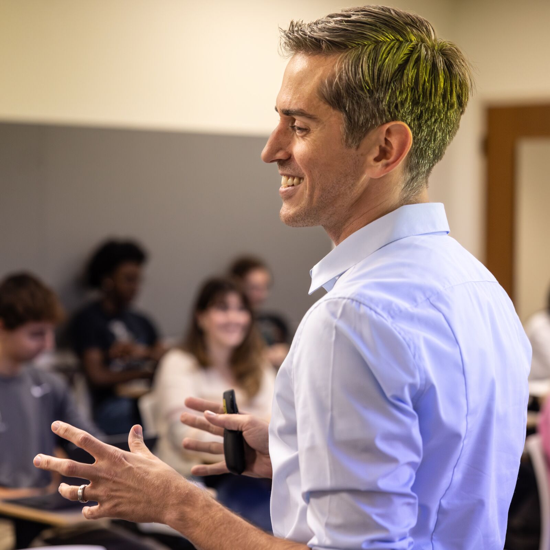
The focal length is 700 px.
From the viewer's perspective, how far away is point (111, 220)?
4113 mm

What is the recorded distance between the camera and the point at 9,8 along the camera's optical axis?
368cm

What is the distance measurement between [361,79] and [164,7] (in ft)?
11.9

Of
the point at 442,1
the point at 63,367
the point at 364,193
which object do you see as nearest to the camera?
the point at 364,193

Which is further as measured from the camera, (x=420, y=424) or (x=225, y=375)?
(x=225, y=375)

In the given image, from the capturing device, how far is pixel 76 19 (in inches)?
154

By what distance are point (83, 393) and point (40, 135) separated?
1471 mm

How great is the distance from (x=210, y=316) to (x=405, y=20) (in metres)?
2.53

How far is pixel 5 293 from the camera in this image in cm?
293

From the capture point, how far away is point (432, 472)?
2.82ft

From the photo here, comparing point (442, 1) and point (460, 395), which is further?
point (442, 1)

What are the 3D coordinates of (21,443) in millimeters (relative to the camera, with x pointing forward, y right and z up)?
(2898, -1047, -697)

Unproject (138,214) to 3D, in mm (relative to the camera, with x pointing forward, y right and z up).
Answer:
(4219, -822, 362)

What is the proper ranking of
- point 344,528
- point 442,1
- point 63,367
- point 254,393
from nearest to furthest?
point 344,528, point 254,393, point 63,367, point 442,1

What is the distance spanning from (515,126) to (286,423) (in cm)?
489

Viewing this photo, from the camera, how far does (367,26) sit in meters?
0.96

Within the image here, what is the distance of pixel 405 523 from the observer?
803 millimetres

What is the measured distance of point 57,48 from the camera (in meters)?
3.86

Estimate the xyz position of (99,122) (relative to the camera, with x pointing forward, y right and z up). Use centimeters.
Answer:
(405, -101, 88)

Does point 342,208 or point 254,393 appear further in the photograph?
point 254,393

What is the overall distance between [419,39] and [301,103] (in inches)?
7.5

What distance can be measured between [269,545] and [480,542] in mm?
276

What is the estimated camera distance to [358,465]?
0.79 metres
